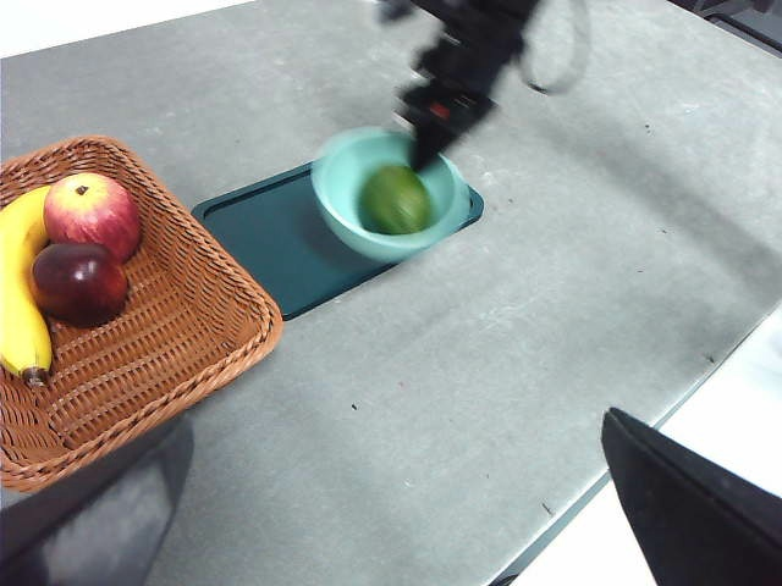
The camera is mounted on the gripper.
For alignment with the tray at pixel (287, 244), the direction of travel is left.
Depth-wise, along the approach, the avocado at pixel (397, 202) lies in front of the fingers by 15.6 inches.
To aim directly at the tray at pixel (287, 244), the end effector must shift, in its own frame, down.
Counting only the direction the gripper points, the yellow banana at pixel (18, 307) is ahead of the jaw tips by 10.5 inches.
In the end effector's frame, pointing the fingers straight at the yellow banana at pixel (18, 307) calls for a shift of 10.8 inches left and 3.1 inches down.
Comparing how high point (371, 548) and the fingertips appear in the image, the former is lower.
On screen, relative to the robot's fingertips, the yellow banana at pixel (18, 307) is higher.
